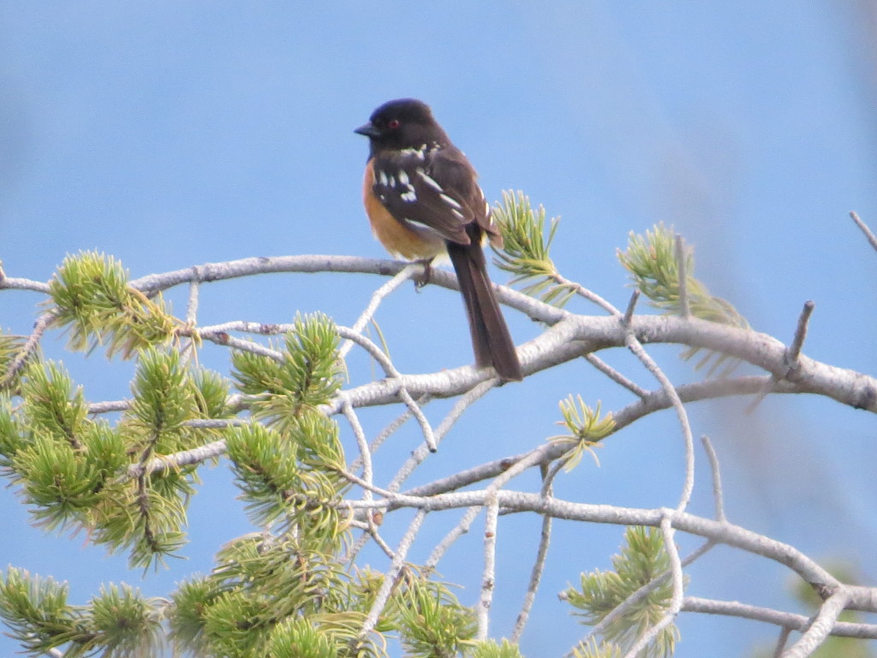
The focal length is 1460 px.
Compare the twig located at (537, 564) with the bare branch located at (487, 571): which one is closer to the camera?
The bare branch

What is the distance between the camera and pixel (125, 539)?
842 mm

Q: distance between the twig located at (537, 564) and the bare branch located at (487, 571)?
156 mm

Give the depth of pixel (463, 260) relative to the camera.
1238 mm

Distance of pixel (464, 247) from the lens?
1251 mm

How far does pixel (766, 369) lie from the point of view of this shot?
1119 mm

